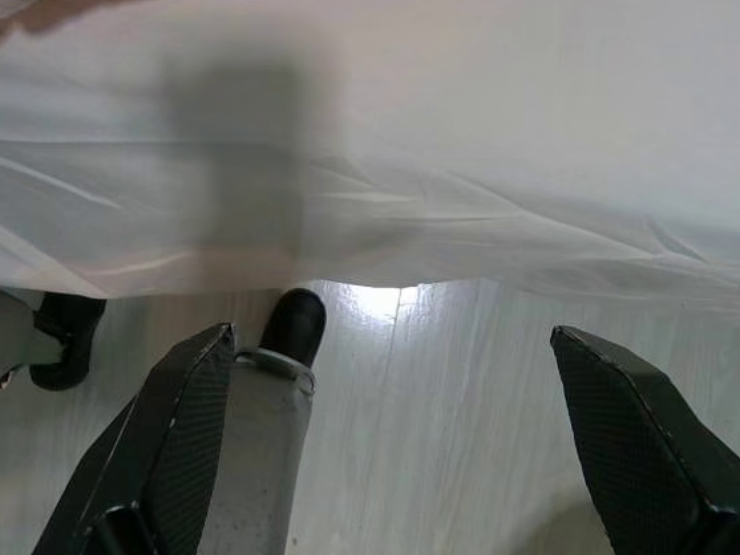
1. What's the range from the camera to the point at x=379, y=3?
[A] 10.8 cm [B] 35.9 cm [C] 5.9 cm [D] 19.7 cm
[D]
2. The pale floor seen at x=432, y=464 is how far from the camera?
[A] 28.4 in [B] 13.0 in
[A]
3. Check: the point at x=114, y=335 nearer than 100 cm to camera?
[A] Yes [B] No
[A]
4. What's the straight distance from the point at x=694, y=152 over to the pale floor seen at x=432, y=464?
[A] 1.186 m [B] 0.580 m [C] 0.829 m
[B]
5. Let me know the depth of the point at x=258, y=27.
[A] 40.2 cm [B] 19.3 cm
[B]
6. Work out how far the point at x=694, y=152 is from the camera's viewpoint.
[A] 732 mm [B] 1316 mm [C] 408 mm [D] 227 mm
[D]
